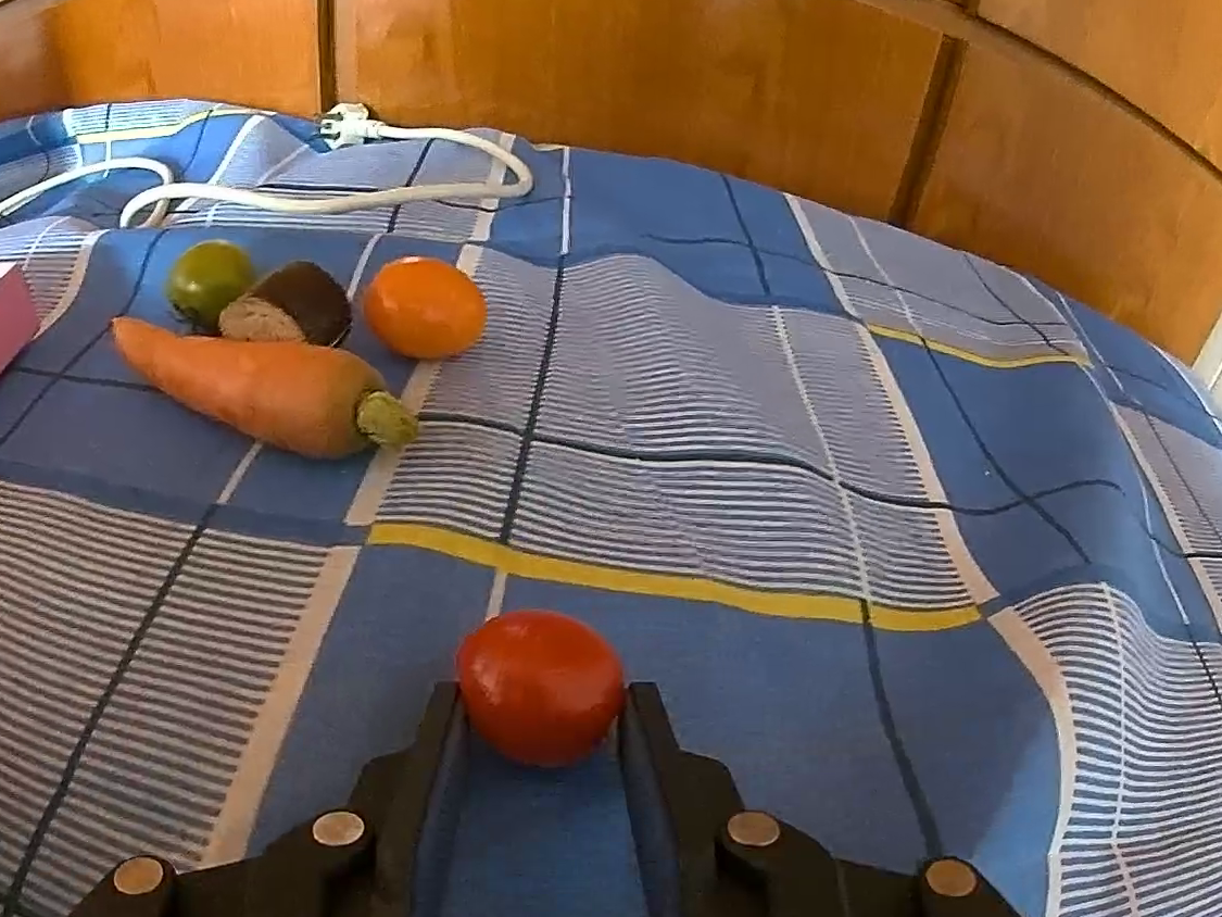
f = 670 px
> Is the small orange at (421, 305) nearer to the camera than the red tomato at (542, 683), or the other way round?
It's the red tomato.
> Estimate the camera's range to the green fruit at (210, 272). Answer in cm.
That's 20.3 centimetres.
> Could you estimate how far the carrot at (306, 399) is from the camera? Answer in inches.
I'd say 6.4 inches.
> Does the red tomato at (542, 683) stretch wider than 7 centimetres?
no
